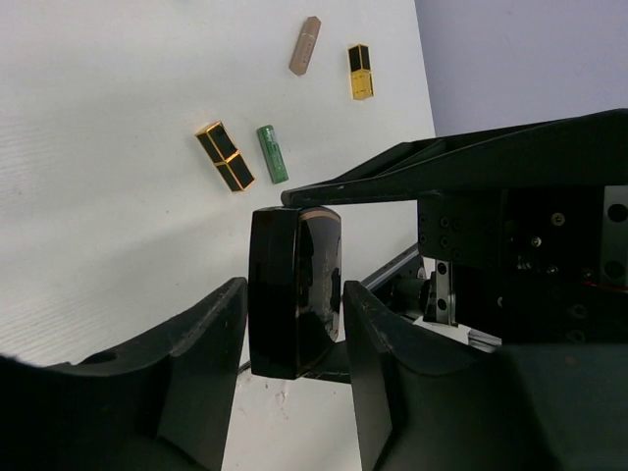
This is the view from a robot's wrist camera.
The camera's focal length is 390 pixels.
Please tell me the depth of the point at [323, 235] as seen from the camera. Use cm. Answer: The depth is 15.3 centimeters.
Please tell me the depth of the point at [85, 211] as seen from the camera. Use cm. Answer: The depth is 32.4 centimeters.
Please tell me the depth of the point at [162, 111] as seen from the camera. Use cm. Answer: The depth is 36.9 centimeters.
Please tell me the depth of the point at [394, 425] as seen from the camera. Use cm. Answer: The depth is 6.8 centimeters.
Please tell me the depth of the point at [309, 444] as seen from the camera. Use cm. Answer: The depth is 52.1 centimeters.
Please tell me the depth of the point at [566, 340] as seen from the camera. Use cm. Answer: The depth is 14.7 centimeters.
How far away from the viewer does the point at [367, 210] sit? Use cm. Answer: 60.6 centimeters or so.
Kindly provide the distance between the point at [323, 235] and the point at [367, 210]. Use cm. Answer: Straight line: 46.3 centimeters.
